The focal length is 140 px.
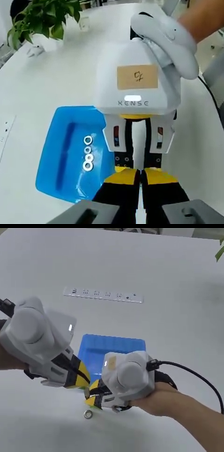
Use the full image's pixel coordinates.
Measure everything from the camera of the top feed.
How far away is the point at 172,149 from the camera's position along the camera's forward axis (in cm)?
22.2

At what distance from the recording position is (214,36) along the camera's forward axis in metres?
1.946

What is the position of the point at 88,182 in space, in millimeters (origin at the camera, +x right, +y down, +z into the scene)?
(-47, 122, 214)

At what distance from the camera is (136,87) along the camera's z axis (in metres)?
0.078

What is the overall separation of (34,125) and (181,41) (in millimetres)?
366

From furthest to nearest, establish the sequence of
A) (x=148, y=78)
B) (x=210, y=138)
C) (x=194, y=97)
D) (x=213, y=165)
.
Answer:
(x=194, y=97) → (x=210, y=138) → (x=213, y=165) → (x=148, y=78)

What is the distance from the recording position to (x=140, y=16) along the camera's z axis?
0.073m

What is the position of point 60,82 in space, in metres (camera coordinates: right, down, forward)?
(-0.168, -0.090, 0.402)

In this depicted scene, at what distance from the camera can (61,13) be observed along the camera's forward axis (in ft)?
1.378

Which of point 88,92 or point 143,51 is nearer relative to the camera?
point 143,51

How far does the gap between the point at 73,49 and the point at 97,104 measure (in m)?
0.545

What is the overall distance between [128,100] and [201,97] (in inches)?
11.23

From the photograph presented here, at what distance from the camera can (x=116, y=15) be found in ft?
2.802

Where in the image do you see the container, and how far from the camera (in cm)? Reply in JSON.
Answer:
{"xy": [64, 166], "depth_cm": 23.9}

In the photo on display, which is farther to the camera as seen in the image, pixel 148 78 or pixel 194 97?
pixel 194 97

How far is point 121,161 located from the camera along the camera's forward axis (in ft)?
0.543

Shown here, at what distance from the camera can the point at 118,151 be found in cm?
16.5

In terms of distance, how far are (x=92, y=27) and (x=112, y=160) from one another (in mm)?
785
